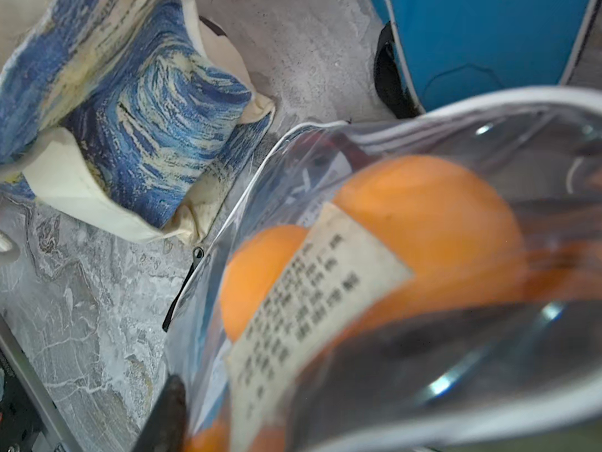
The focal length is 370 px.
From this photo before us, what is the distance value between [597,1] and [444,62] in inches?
3.44

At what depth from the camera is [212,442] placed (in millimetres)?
74

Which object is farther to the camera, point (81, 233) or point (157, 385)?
point (81, 233)

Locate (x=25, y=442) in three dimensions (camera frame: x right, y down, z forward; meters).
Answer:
(-0.302, 0.220, 0.392)

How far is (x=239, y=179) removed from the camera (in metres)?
0.354

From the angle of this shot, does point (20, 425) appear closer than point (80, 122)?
No

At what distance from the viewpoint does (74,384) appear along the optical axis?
39.2 centimetres

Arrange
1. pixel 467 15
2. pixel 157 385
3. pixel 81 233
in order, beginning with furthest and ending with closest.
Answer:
pixel 81 233 → pixel 157 385 → pixel 467 15

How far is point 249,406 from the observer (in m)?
0.079

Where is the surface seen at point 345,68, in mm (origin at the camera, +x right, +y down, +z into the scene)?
(38, -132, 329)

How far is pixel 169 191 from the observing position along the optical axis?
0.297 m

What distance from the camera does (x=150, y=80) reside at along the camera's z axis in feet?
0.800

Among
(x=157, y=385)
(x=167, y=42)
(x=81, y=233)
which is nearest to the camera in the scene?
(x=167, y=42)

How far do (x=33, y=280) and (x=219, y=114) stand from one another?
362mm

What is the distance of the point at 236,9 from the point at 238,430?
16.43 inches

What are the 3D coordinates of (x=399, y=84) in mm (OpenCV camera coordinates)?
(74, -103, 292)

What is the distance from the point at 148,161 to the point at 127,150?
17 millimetres

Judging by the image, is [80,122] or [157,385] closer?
[80,122]

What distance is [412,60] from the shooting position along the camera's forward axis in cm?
27.9

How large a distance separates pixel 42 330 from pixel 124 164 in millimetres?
291

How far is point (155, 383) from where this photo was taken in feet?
1.154

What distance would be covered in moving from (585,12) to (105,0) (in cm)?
27.9

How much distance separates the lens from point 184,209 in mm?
342
